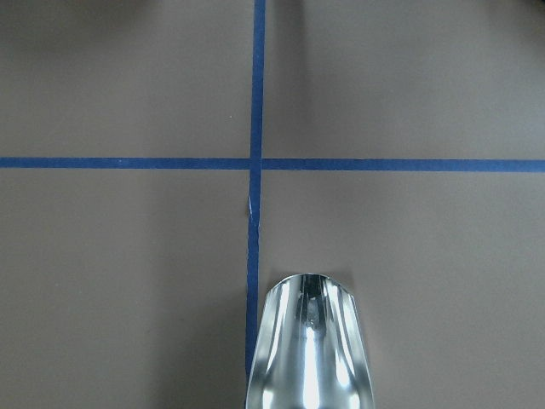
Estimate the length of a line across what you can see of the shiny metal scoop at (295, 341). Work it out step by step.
True size ≈ 8.5 cm
Endpoints: (257, 341), (362, 341)
Apparent size = 362 - 257 = 105 px
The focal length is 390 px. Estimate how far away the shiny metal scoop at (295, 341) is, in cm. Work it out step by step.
Distance from the camera = focal length * true size / apparent size = 390 * 8.5 / 105 = 31.6 cm
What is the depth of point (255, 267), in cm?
34.6
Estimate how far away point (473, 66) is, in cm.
33.1
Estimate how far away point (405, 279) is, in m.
0.334
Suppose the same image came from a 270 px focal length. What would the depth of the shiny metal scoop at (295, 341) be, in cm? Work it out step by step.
Distance from the camera = focal length * true size / apparent size = 270 * 8.5 / 105 = 21.9 cm
